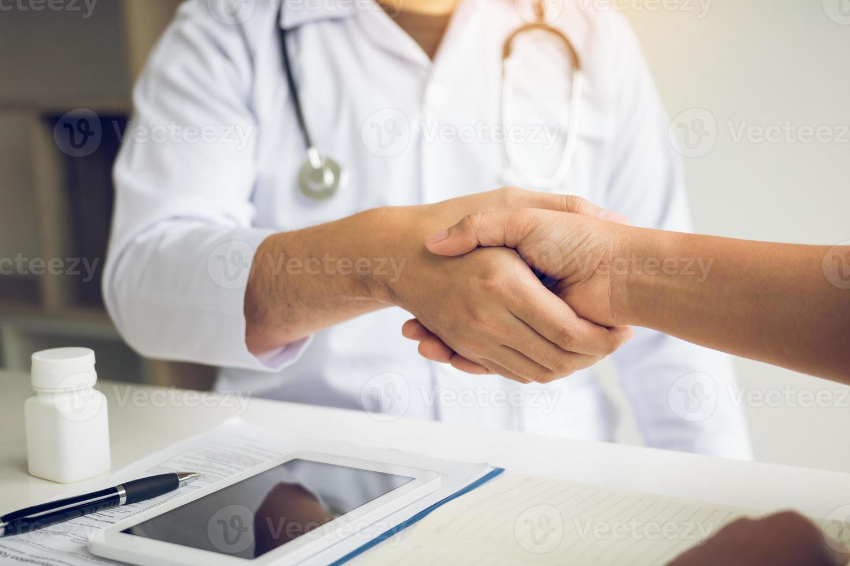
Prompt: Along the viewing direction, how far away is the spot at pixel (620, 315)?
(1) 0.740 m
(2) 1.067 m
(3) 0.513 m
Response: (1)

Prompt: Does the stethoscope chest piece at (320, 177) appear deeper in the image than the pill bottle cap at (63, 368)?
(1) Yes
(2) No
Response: (1)

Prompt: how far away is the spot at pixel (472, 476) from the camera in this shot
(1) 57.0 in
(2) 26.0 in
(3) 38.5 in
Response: (2)

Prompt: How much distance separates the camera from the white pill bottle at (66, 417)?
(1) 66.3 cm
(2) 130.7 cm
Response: (1)

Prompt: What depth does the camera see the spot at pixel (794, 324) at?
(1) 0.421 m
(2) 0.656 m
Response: (2)

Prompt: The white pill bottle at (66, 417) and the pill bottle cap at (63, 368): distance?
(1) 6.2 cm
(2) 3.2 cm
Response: (2)

